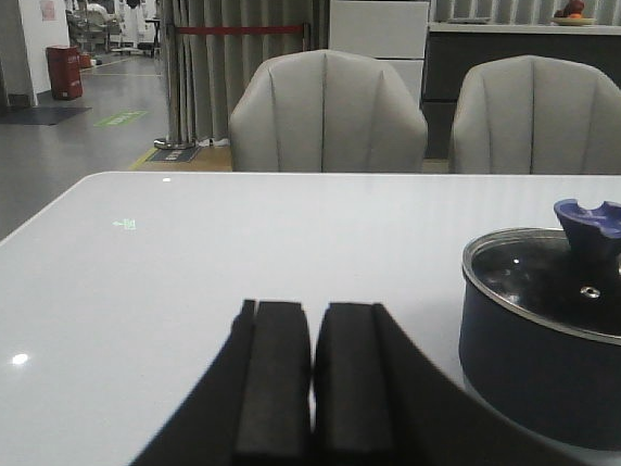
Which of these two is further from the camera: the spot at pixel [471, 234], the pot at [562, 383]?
The spot at pixel [471, 234].
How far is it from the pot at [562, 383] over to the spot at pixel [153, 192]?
Approx. 25.0 inches.
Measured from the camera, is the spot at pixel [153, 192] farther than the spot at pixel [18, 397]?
Yes.
